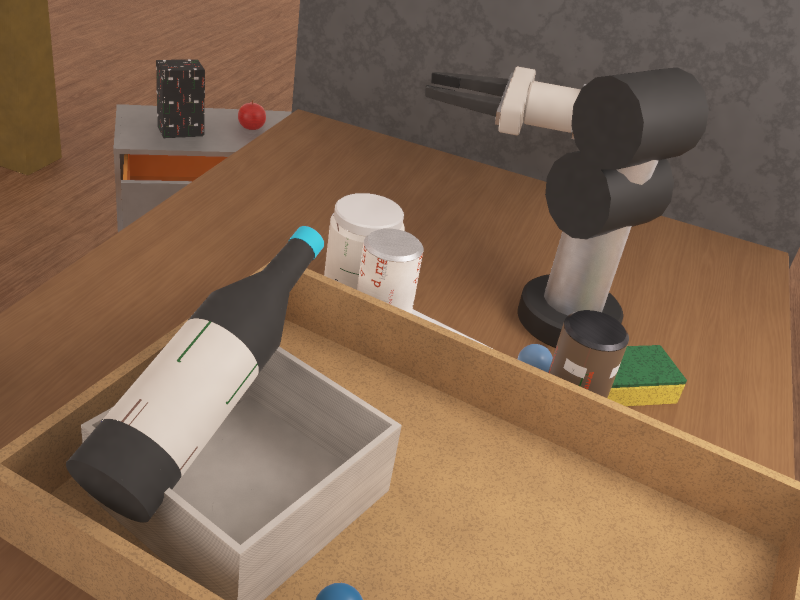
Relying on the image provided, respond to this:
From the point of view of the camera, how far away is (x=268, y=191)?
1.233 m

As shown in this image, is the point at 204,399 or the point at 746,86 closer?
the point at 204,399

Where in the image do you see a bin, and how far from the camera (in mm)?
[266,477], 776 mm

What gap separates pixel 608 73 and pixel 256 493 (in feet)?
2.797

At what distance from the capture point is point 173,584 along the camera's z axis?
59.1 cm

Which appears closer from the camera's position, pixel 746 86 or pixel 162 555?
pixel 162 555

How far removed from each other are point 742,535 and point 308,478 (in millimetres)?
416

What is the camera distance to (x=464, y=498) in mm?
793

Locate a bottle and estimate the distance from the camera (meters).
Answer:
(190, 387), 0.663 meters

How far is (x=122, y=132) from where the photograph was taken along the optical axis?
1.931 metres

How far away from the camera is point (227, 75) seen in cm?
404.7

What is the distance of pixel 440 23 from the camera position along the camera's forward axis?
52.29 inches

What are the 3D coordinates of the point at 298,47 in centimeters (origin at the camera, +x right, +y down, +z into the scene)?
(-17.2, -42.9, 143.6)

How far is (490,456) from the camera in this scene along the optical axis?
84.4 centimetres

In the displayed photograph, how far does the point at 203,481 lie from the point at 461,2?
0.866 m

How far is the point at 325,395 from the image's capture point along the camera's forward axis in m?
0.782

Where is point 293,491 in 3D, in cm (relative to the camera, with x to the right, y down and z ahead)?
(-9.7, 17.4, 76.7)

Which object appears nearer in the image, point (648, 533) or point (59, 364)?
point (648, 533)

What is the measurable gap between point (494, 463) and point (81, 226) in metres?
2.295
